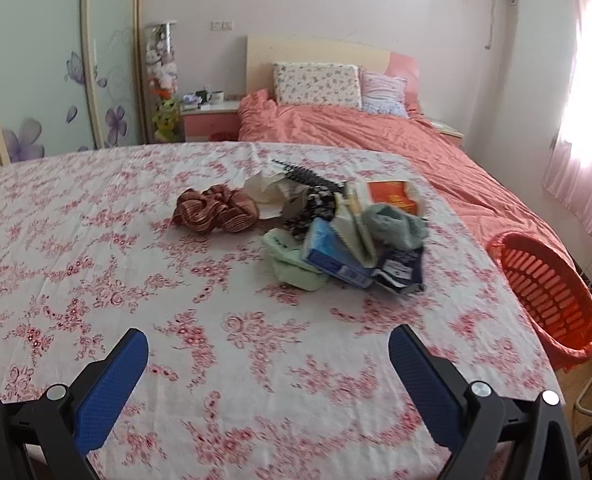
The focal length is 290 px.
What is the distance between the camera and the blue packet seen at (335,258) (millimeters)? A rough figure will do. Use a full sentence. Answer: The blue packet seen at (335,258) is at a depth of 264 mm.
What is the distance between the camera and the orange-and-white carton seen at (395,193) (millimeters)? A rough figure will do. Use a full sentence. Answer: The orange-and-white carton seen at (395,193) is at a depth of 349 mm.
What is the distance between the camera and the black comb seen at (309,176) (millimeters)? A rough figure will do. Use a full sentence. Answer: The black comb seen at (309,176) is at a depth of 376 mm.
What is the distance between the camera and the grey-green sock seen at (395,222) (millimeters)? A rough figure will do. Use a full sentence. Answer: The grey-green sock seen at (395,222) is at a depth of 261 mm.
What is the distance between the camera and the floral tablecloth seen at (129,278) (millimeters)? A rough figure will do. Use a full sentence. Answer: The floral tablecloth seen at (129,278) is at a depth of 255 mm.
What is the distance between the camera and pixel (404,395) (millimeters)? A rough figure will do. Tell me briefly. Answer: Pixel (404,395) is at a depth of 195 mm.
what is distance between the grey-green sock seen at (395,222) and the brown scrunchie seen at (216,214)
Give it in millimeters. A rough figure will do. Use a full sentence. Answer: The 3D distance between the grey-green sock seen at (395,222) and the brown scrunchie seen at (216,214) comes to 188 mm.
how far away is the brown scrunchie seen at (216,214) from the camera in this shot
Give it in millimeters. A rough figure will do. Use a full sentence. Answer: Looking through the camera, the brown scrunchie seen at (216,214) is about 312 mm away.
